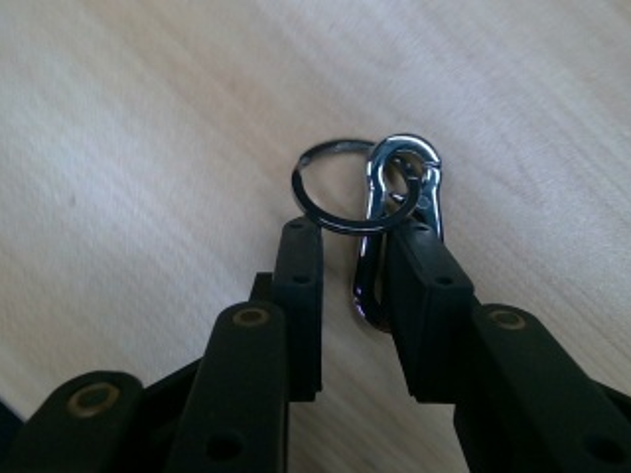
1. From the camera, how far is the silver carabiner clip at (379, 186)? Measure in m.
0.090 m
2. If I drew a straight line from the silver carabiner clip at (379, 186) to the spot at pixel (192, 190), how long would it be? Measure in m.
0.050 m
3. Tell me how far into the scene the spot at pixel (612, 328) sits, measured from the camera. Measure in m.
0.110 m
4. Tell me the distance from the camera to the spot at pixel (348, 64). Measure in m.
0.109 m
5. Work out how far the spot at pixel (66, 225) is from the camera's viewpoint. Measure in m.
0.112 m
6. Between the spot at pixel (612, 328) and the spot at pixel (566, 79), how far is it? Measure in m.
0.065 m
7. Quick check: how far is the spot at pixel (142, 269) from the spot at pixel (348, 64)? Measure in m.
0.075 m
